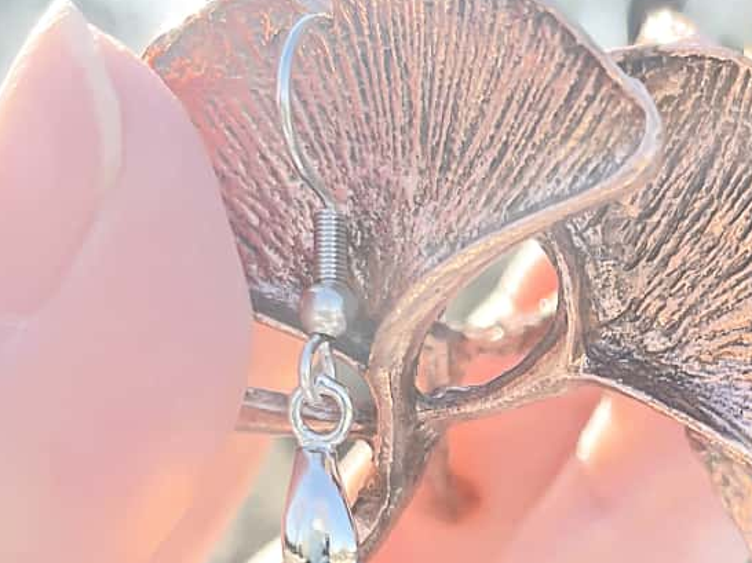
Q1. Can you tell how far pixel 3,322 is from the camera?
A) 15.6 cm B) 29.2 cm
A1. A)

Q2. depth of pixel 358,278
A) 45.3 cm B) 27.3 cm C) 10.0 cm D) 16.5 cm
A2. D)

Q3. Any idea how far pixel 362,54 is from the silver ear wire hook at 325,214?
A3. 0.9 cm

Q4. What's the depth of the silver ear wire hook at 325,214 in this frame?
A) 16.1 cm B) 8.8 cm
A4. A)

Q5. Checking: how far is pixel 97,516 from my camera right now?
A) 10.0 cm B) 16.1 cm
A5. B)

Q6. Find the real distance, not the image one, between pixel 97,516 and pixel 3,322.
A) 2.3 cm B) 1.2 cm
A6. B)

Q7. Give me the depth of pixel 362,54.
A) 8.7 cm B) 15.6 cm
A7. B)

